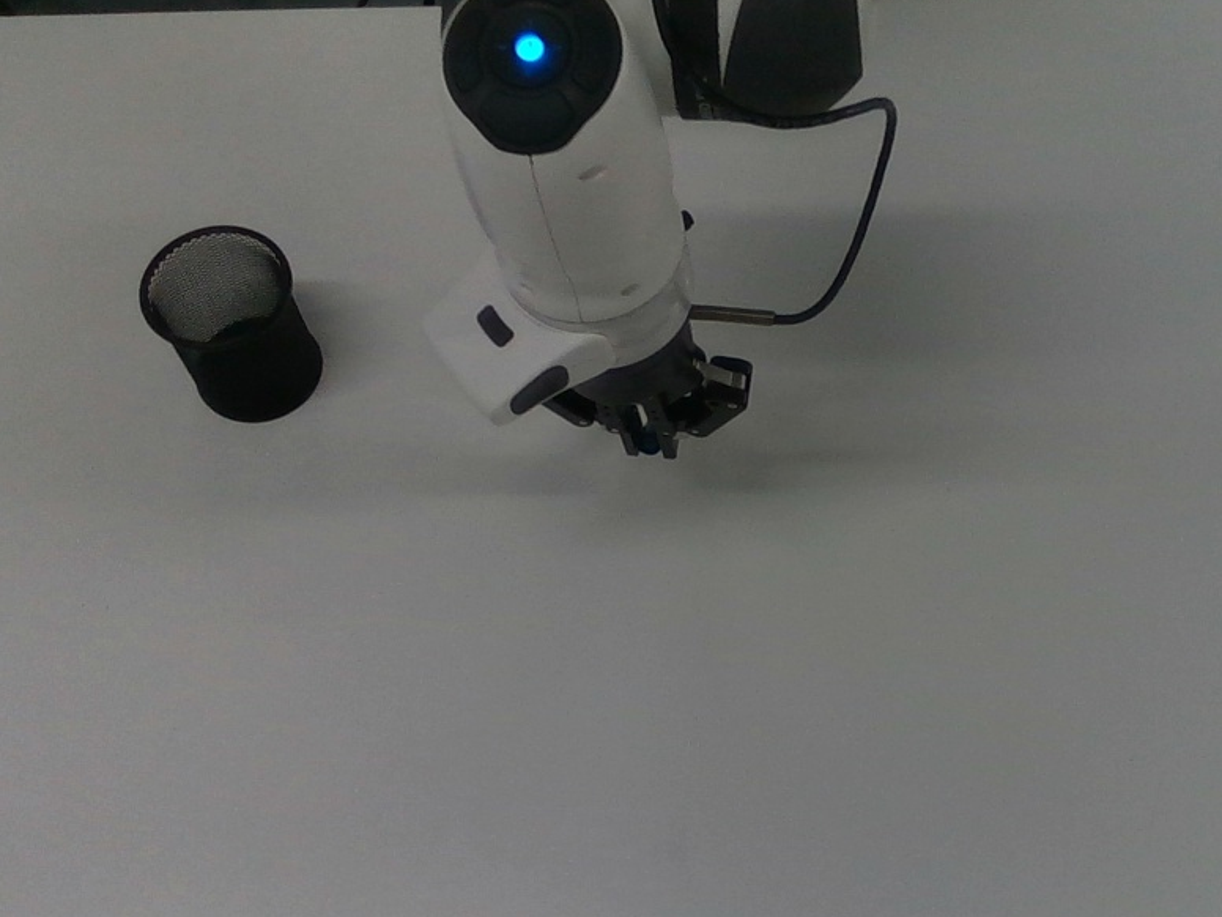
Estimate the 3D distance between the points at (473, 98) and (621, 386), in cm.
20.6
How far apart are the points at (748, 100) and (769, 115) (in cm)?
2.6
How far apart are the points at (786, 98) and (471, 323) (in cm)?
17.7
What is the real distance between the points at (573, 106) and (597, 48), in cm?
2.4
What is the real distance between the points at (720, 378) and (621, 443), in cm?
10.5
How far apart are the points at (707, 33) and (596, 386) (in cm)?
19.2
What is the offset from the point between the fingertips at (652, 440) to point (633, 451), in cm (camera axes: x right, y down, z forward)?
-1.1, 0.7, -1.0
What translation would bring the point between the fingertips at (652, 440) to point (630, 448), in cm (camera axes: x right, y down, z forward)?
-1.2, 0.6, -1.4
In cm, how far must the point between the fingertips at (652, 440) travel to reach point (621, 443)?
2.7
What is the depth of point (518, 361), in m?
0.640
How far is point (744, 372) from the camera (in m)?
0.764
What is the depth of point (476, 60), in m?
0.521
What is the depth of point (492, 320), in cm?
64.7
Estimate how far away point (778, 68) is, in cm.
58.6
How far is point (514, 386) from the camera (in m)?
0.639
